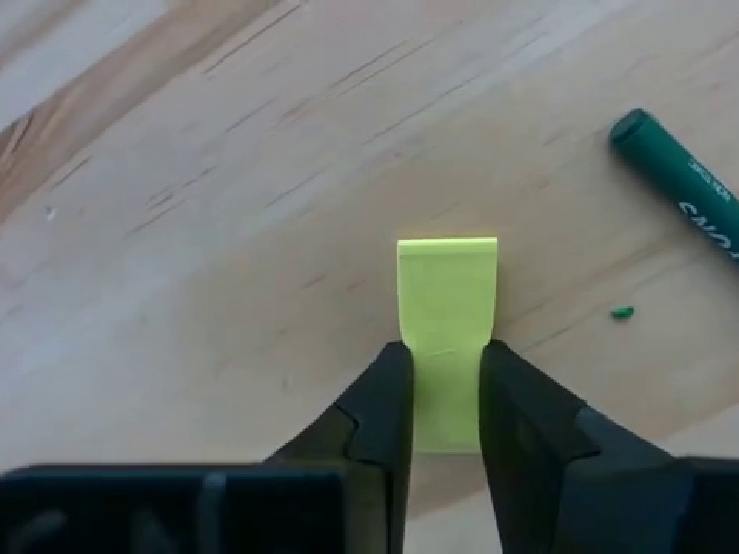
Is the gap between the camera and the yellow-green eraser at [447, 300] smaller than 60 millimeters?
No

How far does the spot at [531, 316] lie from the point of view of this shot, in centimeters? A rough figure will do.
Roughly 10 centimeters.

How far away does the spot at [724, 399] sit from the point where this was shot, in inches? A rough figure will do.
About 4 inches.

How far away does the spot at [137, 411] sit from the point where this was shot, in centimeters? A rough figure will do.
I'd estimate 11 centimeters.

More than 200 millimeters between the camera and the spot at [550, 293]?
No

